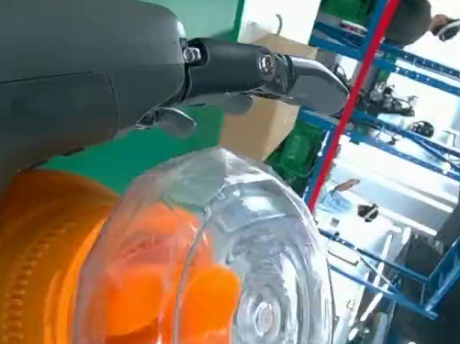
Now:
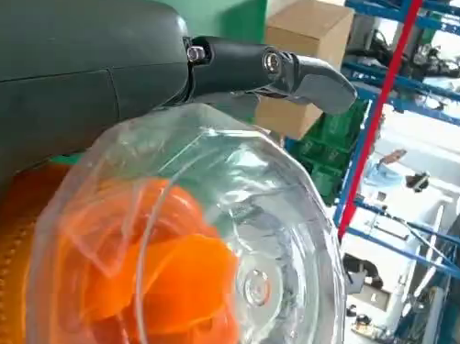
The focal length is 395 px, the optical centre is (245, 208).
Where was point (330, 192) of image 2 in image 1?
hidden
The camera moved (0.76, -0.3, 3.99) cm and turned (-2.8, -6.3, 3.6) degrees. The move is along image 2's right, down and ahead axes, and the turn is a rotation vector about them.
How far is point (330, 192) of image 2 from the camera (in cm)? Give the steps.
Same point in image 1: hidden, so can't triangulate
Depth ≈ 321.7 cm
